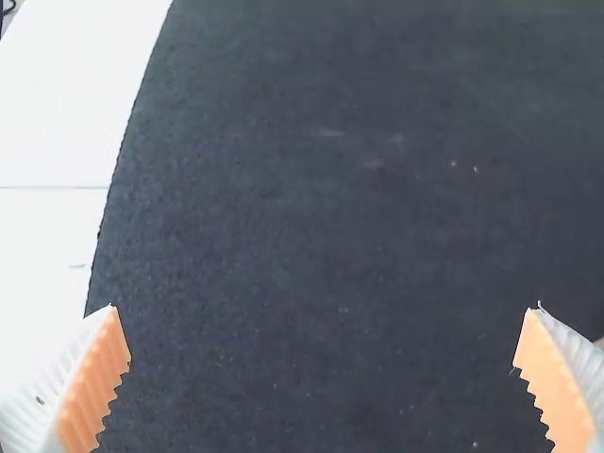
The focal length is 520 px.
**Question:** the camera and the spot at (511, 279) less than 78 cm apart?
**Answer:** yes

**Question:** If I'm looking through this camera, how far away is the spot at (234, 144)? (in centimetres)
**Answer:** Maybe 42.4 cm.

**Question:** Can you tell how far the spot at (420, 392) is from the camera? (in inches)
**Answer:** Estimated at 13.7 in.

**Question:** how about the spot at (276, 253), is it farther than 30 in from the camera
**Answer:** no

